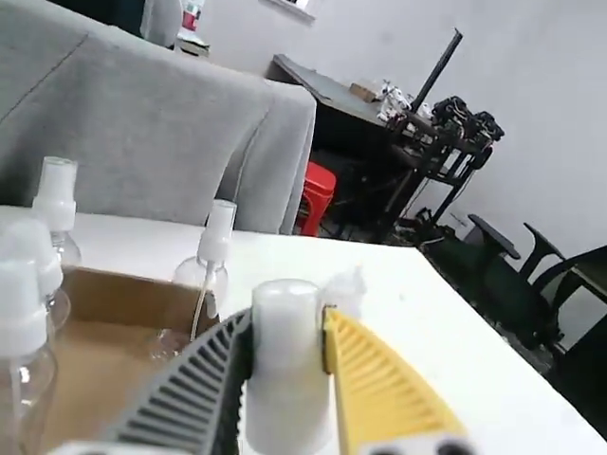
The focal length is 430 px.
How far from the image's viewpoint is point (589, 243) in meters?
1.991

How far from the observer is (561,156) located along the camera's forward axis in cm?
217.7

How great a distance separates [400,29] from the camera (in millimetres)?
2505

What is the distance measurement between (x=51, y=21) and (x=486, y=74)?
2726mm

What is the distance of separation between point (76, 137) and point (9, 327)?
315mm

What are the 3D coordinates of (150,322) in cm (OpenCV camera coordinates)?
(-14.1, 8.5, 39.1)

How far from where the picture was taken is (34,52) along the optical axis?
1.285ft

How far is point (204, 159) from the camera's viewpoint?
52.7 cm

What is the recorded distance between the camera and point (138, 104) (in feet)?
1.484

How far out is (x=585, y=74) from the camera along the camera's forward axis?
2.138 metres

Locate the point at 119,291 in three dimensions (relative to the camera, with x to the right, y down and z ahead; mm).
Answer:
(-159, 53, 367)

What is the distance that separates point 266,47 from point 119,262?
210.6 centimetres

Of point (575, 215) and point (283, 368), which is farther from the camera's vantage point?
point (575, 215)

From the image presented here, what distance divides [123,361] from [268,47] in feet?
7.341

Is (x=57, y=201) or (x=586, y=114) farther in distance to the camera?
(x=586, y=114)

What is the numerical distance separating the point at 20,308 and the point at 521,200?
250.3 centimetres

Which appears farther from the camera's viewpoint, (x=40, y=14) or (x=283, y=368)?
(x=40, y=14)

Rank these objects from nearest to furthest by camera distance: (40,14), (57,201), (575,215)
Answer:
(57,201)
(40,14)
(575,215)

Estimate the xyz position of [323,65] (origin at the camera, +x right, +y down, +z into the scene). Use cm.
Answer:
(10.8, -94.3, 246.5)

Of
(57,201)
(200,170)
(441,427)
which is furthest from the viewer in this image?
(200,170)

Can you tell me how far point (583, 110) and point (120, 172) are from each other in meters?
2.330

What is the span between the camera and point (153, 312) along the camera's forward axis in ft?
1.269

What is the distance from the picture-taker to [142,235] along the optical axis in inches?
19.95
